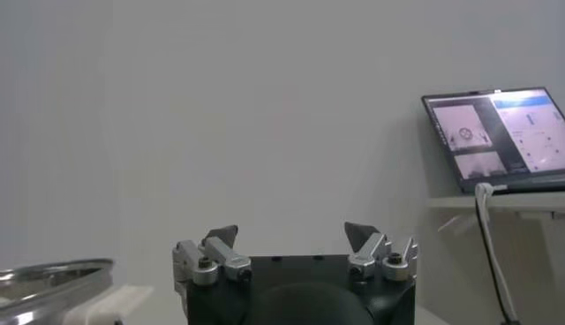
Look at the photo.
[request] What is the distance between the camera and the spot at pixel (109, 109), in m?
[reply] 0.611 m
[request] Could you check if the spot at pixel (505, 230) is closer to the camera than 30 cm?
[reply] nope
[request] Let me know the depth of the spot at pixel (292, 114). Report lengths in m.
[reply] 0.672 m
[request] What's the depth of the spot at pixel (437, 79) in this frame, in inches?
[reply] 29.3 in
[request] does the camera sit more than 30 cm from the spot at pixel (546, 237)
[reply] yep
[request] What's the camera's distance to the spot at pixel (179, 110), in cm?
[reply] 63.0 cm
